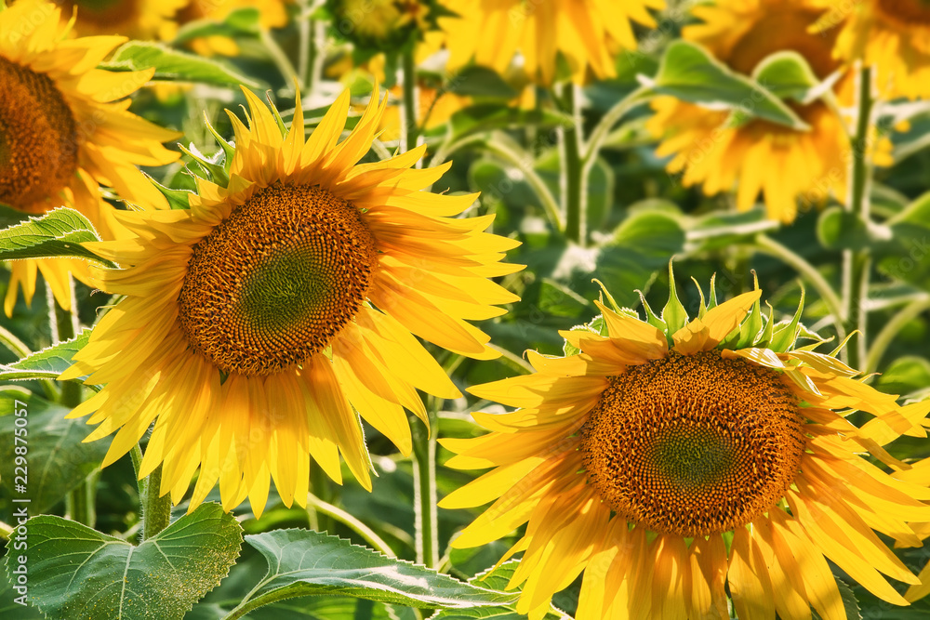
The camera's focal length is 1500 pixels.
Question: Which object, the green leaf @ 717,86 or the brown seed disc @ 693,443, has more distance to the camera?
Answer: Probably the green leaf.

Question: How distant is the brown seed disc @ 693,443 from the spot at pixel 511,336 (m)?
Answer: ~0.178 meters

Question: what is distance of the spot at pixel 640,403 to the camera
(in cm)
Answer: It's 80.2 centimeters away.

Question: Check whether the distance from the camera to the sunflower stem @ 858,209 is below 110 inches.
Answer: Yes

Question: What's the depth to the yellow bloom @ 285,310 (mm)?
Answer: I'd say 824 millimeters.

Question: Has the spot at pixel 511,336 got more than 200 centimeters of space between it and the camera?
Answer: No

